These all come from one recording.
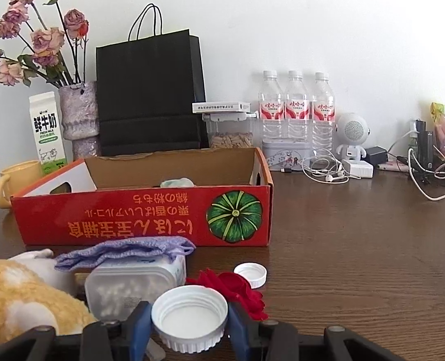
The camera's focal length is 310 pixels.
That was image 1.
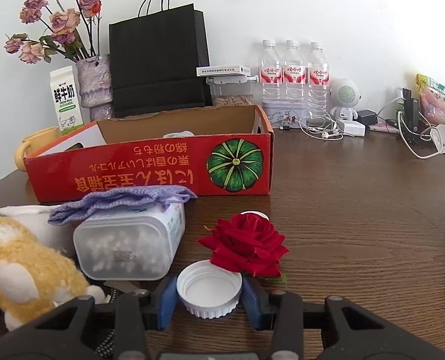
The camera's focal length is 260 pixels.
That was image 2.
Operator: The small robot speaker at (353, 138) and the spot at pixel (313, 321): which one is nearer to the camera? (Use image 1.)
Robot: The spot at pixel (313, 321).
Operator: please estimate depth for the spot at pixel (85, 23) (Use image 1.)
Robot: Around 55 centimetres.
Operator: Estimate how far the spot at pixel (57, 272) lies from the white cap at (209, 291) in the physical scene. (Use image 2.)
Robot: Around 8 centimetres.
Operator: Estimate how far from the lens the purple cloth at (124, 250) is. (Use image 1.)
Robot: Around 20 centimetres.
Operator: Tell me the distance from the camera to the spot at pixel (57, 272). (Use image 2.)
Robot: Around 11 centimetres.
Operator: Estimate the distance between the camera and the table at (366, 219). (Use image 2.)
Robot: Around 23 centimetres.
